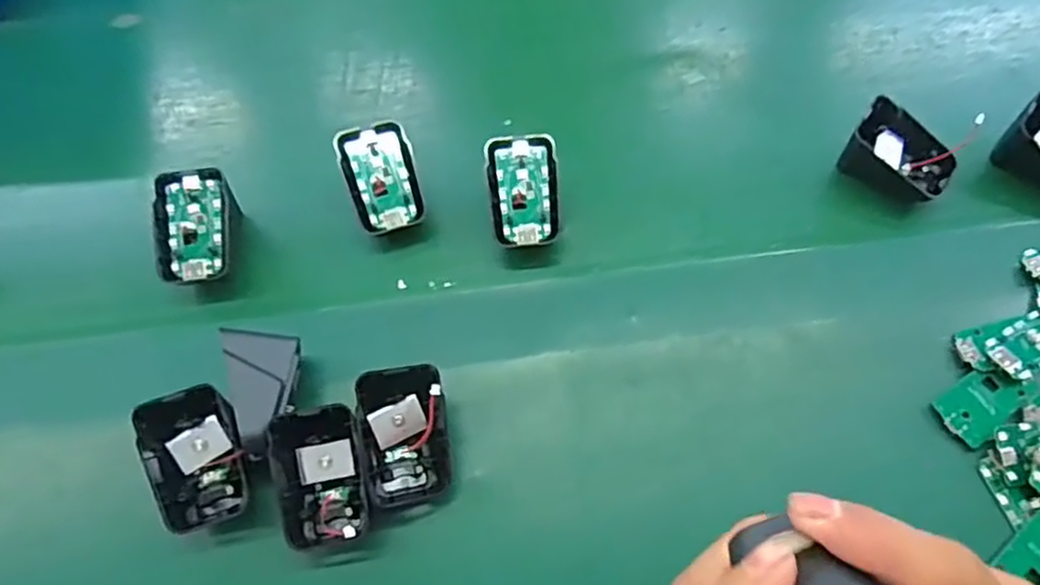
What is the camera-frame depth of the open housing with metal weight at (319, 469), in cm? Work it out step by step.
Edges: (308, 411), (331, 552)
True size across the line of sight ≈ 7.4 cm
Size in pixels = √((331 − 308)² + (552 − 411)²) = 143 px
Focal length ≈ 700 px
Distance from the camera = focal length × true size / size in pixels = 700 × 7.4 / 143 = 36.2 cm
